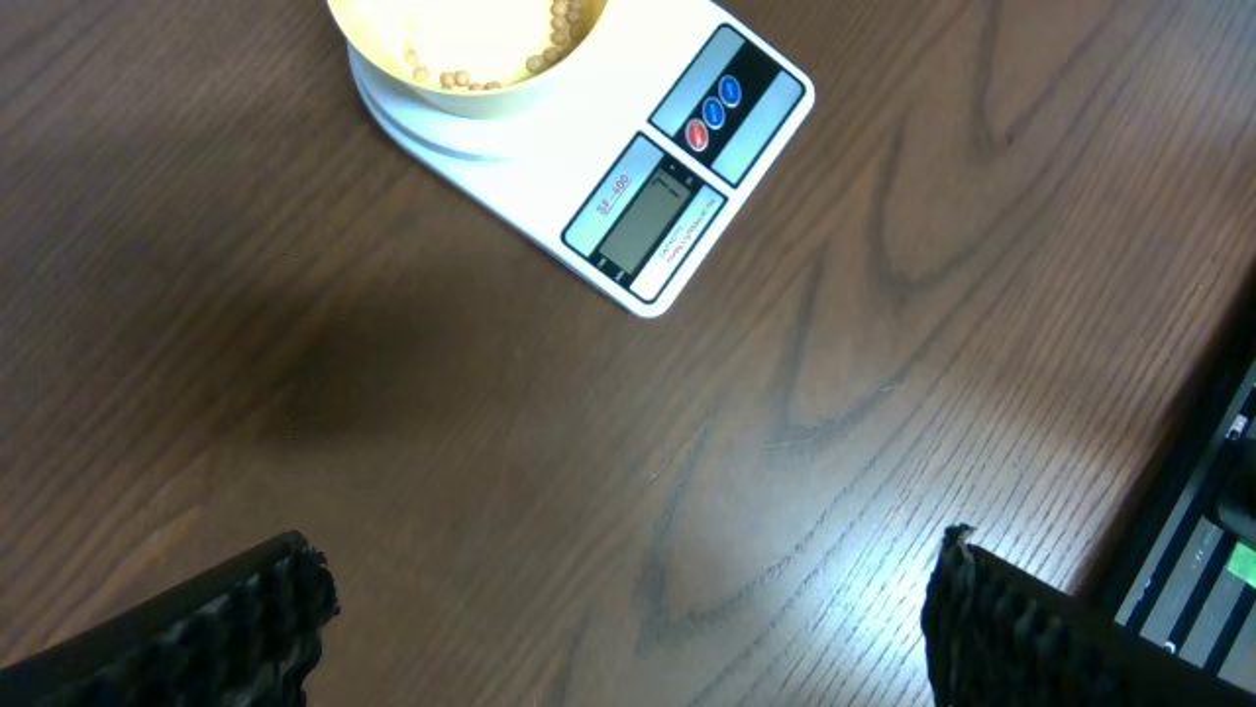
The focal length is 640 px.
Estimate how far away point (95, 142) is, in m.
0.324
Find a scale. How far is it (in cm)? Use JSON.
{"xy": [617, 169], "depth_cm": 31.0}
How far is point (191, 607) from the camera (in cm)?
7.0
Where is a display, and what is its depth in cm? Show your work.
Location: (660, 203)
Edge pixels: (614, 264), (675, 180)
Size in pixels = √((675 - 614)² + (264 - 180)²) = 104 px
Physical size ≈ 5.2 cm
Distance from the camera = focal length × physical size / size in pixels = 640 × 5.2 / 104 = 32.0 cm
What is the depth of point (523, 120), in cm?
29.6
